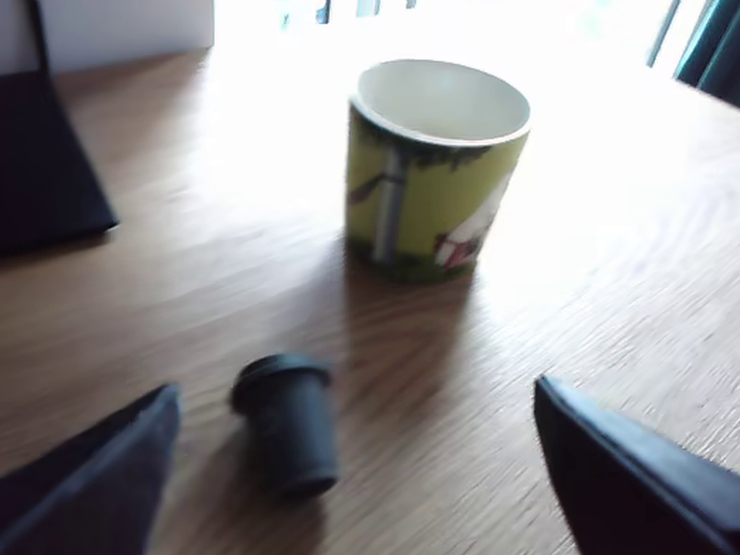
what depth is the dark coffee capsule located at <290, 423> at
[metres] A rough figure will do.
0.21
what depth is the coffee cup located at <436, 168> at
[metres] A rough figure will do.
0.26
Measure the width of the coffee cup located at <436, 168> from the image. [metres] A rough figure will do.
0.07
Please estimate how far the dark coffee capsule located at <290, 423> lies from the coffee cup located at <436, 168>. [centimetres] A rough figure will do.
12
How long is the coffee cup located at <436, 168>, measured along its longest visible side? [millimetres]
106
